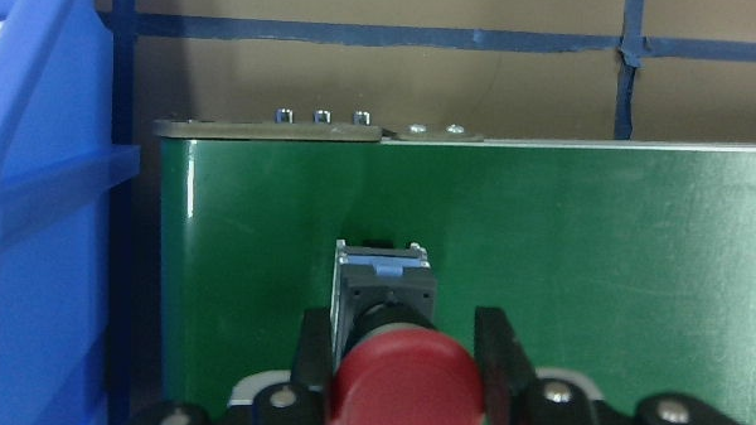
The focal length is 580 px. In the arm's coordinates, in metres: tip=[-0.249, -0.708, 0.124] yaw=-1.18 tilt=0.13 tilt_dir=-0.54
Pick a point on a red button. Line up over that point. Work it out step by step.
Red button: at (407, 382)
Going straight down, the gripper lands at: (356, 246)
Offset right in the picture ~ -0.005 m (measured in the arm's xy plane; from this camera angle, the point appears right of the landing spot)
Offset up in the picture ~ 0.006 m (measured in the arm's xy plane; from this camera angle, the point appears below the landing spot)
Picture right, in the arm's axes = (cos(yaw), sin(yaw)) = (cos(-1.18), sin(-1.18)) = (0.381, -0.925)
Picture up, in the arm's axes = (-sin(yaw), cos(yaw)) = (0.925, 0.381)
Move = offset right * picture right + offset up * picture up = -0.005 * (0.381, -0.925) + 0.006 * (0.925, 0.381) = (0.004, 0.007) m
Target = tip + move = (-0.249, -0.708) + (0.004, 0.007) = (-0.245, -0.701) m
Length of the move = sqrt(0.004**2 + 0.007**2) = 0.008 m
Lined up before the move (within 0.02 m)? 0.008 < 0.02, so yes
